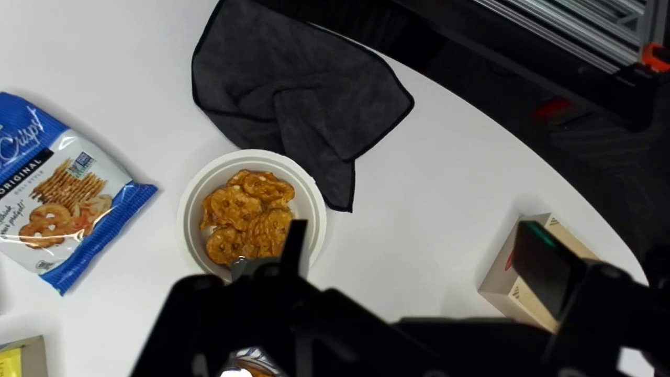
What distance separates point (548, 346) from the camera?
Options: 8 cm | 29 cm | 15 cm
8 cm
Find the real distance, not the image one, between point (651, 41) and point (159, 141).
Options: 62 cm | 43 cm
62 cm
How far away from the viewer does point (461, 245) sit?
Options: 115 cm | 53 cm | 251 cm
53 cm
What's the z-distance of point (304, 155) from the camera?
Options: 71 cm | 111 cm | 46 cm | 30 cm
46 cm
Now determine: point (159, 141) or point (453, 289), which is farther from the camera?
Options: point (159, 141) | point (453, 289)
point (453, 289)
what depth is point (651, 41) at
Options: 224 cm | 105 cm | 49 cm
49 cm
